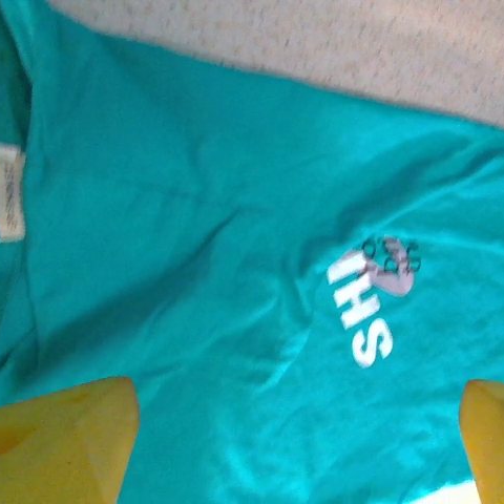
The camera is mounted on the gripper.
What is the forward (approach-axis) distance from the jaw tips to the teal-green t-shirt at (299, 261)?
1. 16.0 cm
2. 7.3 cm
1. 16.0 cm
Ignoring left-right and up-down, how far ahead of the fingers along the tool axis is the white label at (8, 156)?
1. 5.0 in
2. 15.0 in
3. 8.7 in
1. 5.0 in
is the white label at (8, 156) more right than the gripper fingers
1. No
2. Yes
1. No
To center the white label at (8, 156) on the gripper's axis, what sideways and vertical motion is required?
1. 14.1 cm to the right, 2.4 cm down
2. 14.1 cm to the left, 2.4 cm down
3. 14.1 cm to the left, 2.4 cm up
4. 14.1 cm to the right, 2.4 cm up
3. 14.1 cm to the left, 2.4 cm up
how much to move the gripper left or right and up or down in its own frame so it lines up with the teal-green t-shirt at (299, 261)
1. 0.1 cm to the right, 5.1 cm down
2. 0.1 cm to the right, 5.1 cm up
1. 0.1 cm to the right, 5.1 cm down
